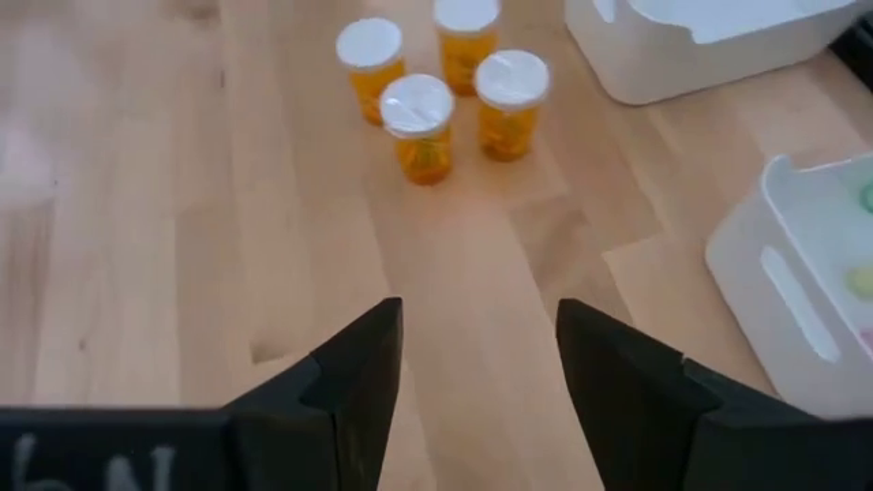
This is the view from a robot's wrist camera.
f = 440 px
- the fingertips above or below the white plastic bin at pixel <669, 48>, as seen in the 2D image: below
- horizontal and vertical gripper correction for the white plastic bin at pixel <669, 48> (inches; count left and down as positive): [-5, -3]
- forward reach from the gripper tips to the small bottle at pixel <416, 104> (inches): 7
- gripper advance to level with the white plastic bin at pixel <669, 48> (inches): 8
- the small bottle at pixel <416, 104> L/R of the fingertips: left
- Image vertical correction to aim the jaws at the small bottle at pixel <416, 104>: up
